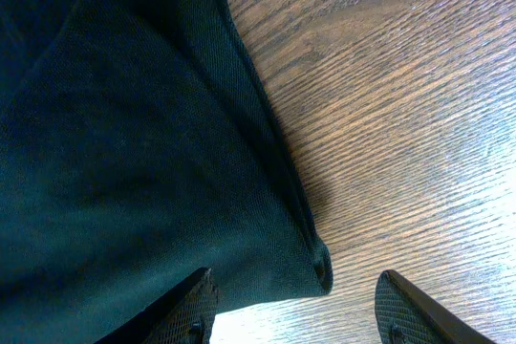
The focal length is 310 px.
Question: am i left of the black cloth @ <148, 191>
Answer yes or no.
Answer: No

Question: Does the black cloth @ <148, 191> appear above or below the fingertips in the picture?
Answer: Above

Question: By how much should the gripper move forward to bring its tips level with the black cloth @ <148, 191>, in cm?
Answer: 5.9 cm

